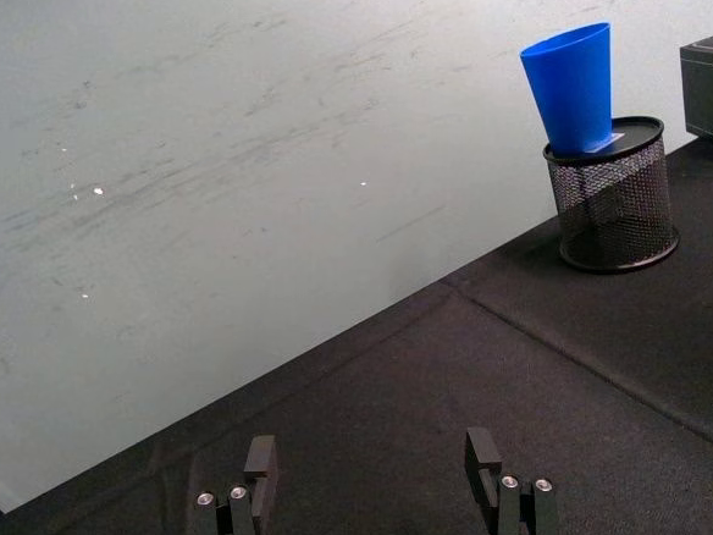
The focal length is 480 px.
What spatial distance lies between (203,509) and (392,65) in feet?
2.06

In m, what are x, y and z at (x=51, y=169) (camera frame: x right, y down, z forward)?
(-0.370, -0.120, 0.574)

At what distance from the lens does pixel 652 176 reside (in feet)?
1.15

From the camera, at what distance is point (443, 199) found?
2.462 ft

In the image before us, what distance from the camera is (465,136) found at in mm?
726

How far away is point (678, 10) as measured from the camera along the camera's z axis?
2.515 ft

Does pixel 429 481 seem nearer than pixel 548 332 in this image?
Yes

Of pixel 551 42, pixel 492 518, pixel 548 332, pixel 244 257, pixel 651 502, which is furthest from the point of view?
pixel 244 257

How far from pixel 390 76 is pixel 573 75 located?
0.36 meters

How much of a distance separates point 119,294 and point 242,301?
0.17 m

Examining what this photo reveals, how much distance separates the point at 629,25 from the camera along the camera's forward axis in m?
0.75

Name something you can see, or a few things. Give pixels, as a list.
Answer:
- black mesh cylinder (612, 207)

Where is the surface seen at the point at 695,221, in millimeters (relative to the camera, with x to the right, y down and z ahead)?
(285, -39, 402)

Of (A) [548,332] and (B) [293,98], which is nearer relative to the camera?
(A) [548,332]

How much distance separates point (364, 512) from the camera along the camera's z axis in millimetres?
280

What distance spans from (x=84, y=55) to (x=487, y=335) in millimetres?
541

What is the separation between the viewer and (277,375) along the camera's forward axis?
1.421ft

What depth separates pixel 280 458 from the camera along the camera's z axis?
0.34m
